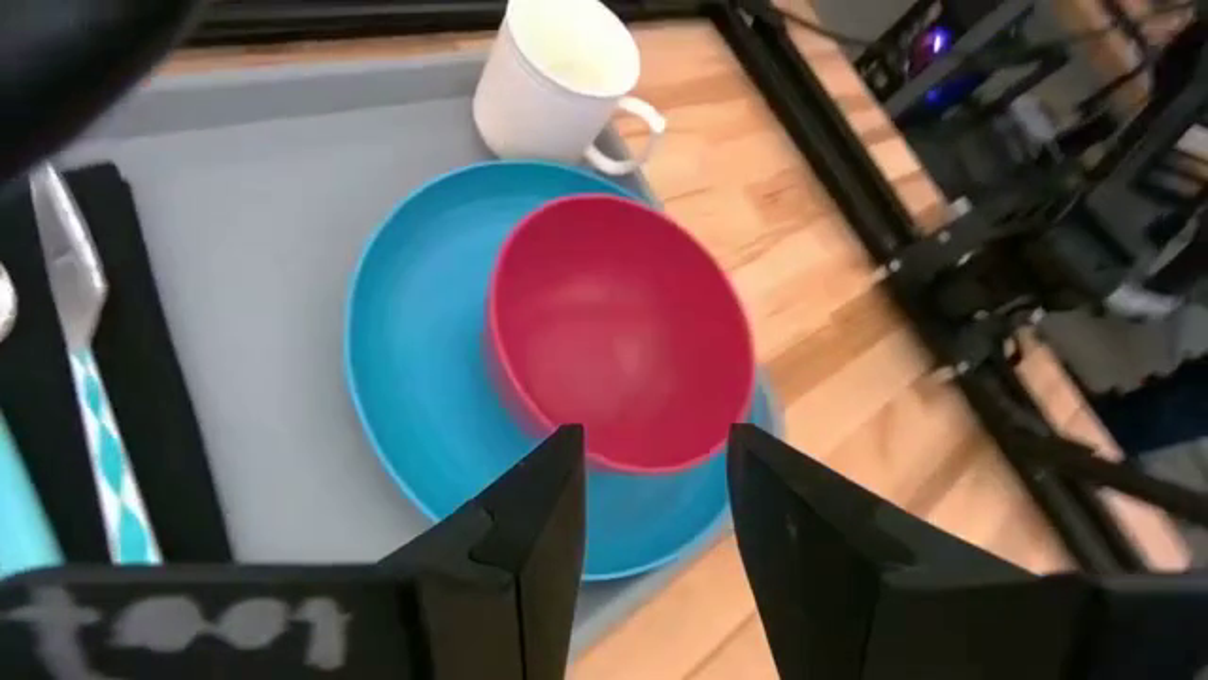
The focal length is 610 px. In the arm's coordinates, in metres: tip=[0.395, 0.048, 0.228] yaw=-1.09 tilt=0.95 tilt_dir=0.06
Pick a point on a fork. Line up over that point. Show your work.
Fork: pixel (61, 225)
Where the gripper would land: (394, 586)
Offset right in the picture ≈ -0.172 m
Offset up in the picture ≈ 0.143 m
Picture right, in the arm's axes = (cos(yaw), sin(yaw)) = (cos(-1.09), sin(-1.09)) = (0.462, -0.887)
Picture up, in the arm's axes = (-sin(yaw), cos(yaw)) = (0.887, 0.462)
Move = offset right × picture right + offset up × picture up = -0.172 × (0.462, -0.887) + 0.143 × (0.887, 0.462) = (0.047, 0.219) m
Goal = tip + move = (0.395, 0.048) + (0.047, 0.219) = (0.442, 0.267) m
Length of the move = √(0.047² + 0.219²) = 0.224 m
Lined up before the move (within 0.02 m)? 0.224 ≥ 0.02, so no
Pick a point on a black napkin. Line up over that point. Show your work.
Black napkin: pixel (176, 425)
Where the gripper would land: (394, 586)
Offset right in the picture ≈ -0.104 m
Offset up in the picture ≈ 0.060 m
Picture right, in the arm's axes = (cos(yaw), sin(yaw)) = (cos(-1.09), sin(-1.09)) = (0.462, -0.887)
Picture up, in the arm's axes = (-sin(yaw), cos(yaw)) = (0.887, 0.462)
Move = offset right × picture right + offset up × picture up = -0.104 × (0.462, -0.887) + 0.060 × (0.887, 0.462) = (0.005, 0.120) m
Goal = tip + move = (0.395, 0.048) + (0.005, 0.120) = (0.400, 0.168) m
Length of the move = √(0.005² + 0.120²) = 0.120 m
Lined up before the move (within 0.02 m)? 0.120 ≥ 0.02, so no
